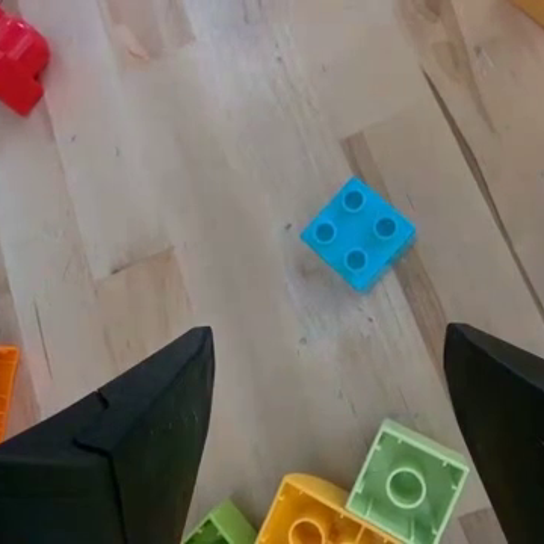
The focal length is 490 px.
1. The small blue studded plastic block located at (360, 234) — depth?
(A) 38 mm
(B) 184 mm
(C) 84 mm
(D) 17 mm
B
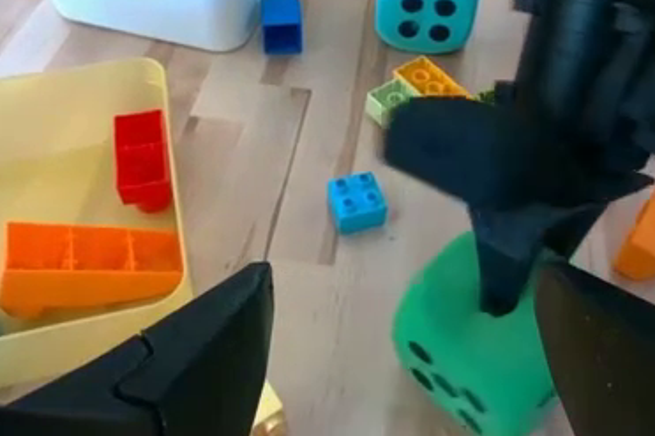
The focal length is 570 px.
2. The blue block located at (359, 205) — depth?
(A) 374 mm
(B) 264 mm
A
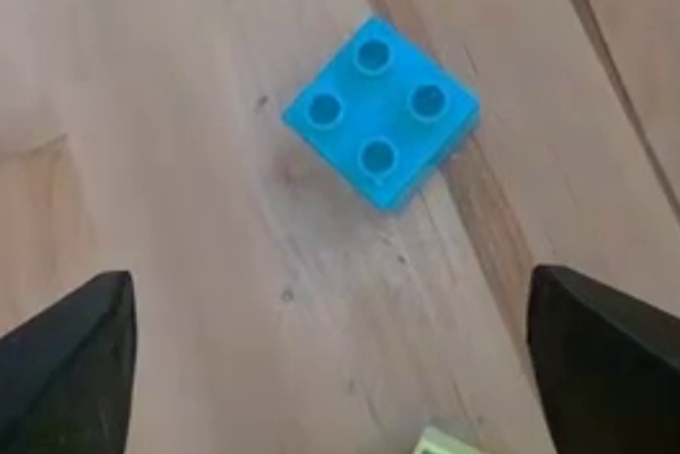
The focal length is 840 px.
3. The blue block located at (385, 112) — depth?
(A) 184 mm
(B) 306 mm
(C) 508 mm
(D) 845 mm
A
